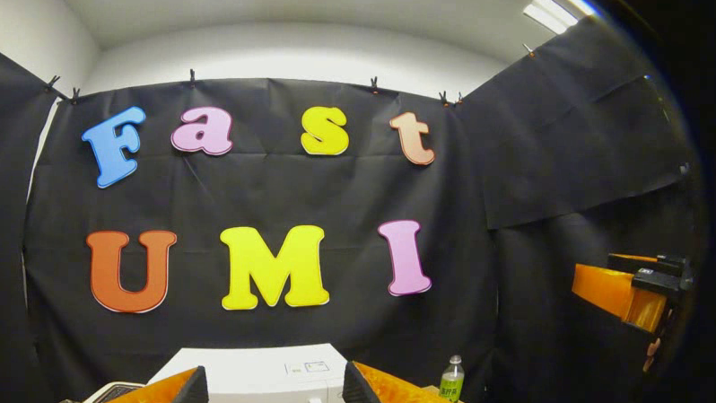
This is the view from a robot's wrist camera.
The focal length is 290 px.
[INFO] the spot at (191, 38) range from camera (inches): 56.5
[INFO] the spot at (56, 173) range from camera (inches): 22.2
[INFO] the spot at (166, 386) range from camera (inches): 3.4
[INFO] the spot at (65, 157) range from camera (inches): 23.5
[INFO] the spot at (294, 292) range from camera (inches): 31.5
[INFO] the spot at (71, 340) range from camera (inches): 16.8
